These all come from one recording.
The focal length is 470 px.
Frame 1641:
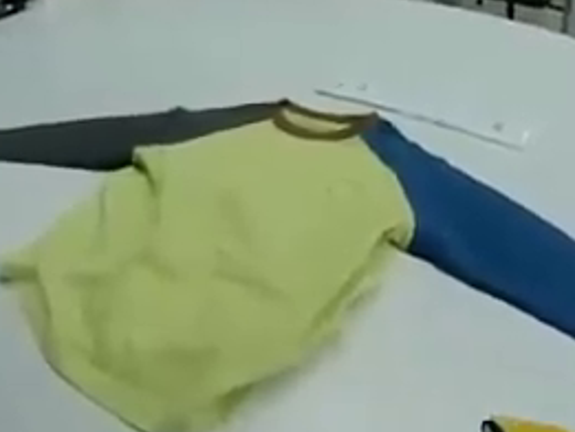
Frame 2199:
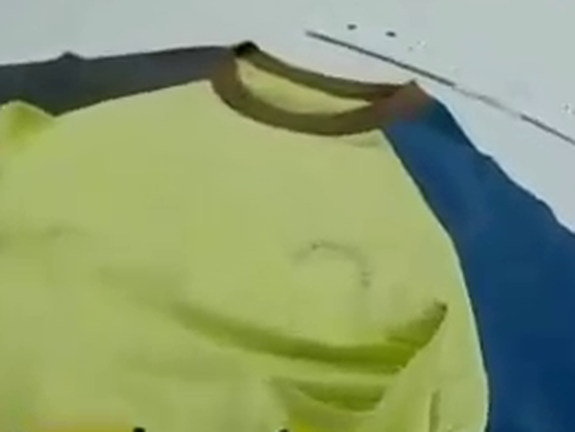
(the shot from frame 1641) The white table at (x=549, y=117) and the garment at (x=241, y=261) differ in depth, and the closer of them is the garment.
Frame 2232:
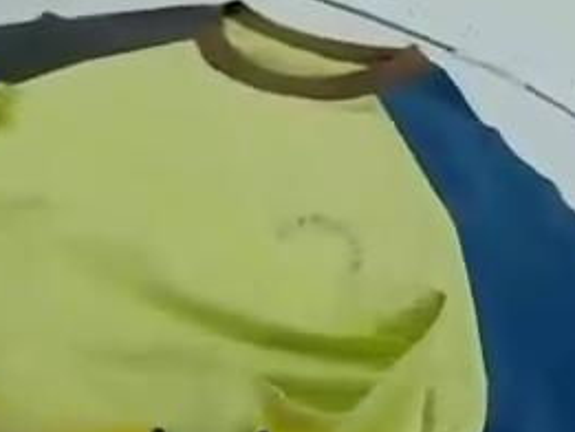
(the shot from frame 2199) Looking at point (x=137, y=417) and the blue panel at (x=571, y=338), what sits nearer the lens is point (x=137, y=417).
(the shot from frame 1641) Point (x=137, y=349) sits 32.6 centimeters from the camera.
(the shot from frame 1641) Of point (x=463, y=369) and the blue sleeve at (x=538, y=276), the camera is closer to point (x=463, y=369).
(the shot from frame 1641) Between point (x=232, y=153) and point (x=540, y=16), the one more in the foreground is point (x=232, y=153).
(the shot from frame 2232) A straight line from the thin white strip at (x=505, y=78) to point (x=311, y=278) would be 20.1 centimeters long.
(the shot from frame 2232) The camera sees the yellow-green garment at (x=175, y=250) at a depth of 17.1 centimeters.
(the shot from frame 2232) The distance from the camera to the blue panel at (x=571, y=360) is 14.9 centimeters.
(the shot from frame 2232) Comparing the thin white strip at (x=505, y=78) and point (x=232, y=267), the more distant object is the thin white strip at (x=505, y=78).
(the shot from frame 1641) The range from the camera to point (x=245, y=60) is 75.8 centimeters.
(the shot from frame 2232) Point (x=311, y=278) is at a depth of 16.5 centimeters.
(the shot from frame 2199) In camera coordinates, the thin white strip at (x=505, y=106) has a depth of 29.3 centimeters.
